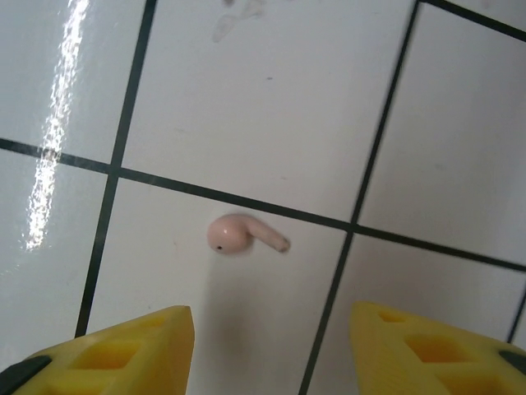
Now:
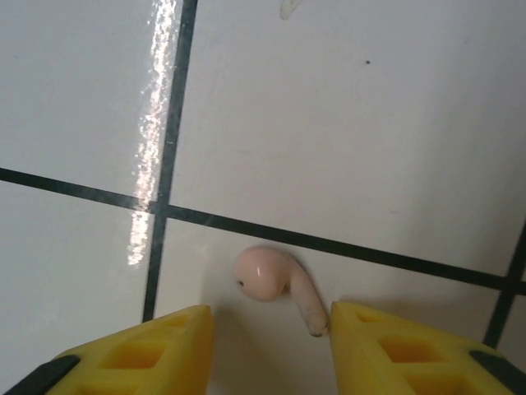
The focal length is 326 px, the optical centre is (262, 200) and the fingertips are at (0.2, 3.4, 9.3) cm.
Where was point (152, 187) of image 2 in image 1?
[105, 151]
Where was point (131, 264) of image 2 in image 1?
[82, 216]
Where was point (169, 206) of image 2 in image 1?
[122, 169]
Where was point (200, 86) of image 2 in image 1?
[151, 79]
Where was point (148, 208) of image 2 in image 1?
[102, 169]
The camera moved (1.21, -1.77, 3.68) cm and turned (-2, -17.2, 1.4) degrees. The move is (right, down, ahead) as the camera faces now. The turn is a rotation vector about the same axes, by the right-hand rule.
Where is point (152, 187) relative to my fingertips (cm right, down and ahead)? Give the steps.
Match in image 1: (105, 151)
Lens distortion: small
With the camera's turn undone = (105, 151) rotated by (2, 17.2, -1.4) degrees = (212, 147)
Parallax in x = 212 − 152 = 60 px
Pixels from centre = 212 − 262 = -50 px
Depth = (focal length × move right − pixels from centre × move ahead) ÷ parallax = (326 × 1.21 − (-50) × 3.68) ÷ 60 = (394.46 − (-184)) ÷ 60 = 578.46 ÷ 60 = 9.6 cm
Right of the camera = (x − centre x) × depth ÷ focal length = (152 − 262) × 9.6 ÷ 326 = -3.2 cm
Down from the camera = (y − centre y) × depth ÷ focal length = (187 − 200) × 9.6 ÷ 326 = -0.4 cm
Offset = (right, down, depth) − fingertips = (-3.2, -0.4, 9.6) − (0.2, 3.4, 9.3) = (-3.4, -3.8, 0.3) cm
Would the fingertips close on that exact spot? no
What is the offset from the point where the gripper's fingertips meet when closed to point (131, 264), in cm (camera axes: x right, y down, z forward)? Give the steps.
Match in image 1: (82, 216)
Lens distortion: small
With the camera's turn undone = (82, 216) rotated by (2, 17.2, -1.4) degrees = (195, 206)
Parallax in x = 195 − 131 = 64 px
Pixels from centre = 195 − 262 = -67 px
Depth = (focal length × move right − pixels from centre × move ahead) ÷ parallax = (326 × 1.21 − (-67) × 3.68) ÷ 64 = (394.46 − (-246.56)) ÷ 64 = 641.02 ÷ 64 = 10.0 cm
Right of the camera = (x − centre x) × depth ÷ focal length = (131 − 262) × 10.0 ÷ 326 = -4.0 cm
Down from the camera = (y − centre y) × depth ÷ focal length = (264 − 200) × 10.0 ÷ 326 = 2.0 cm
Offset = (right, down, depth) − fingertips = (-4.0, 2.0, 10.0) − (0.2, 3.4, 9.3) = (-4.2, -1.4, 0.7) cm
Would the fingertips close on that exact spot? maybe
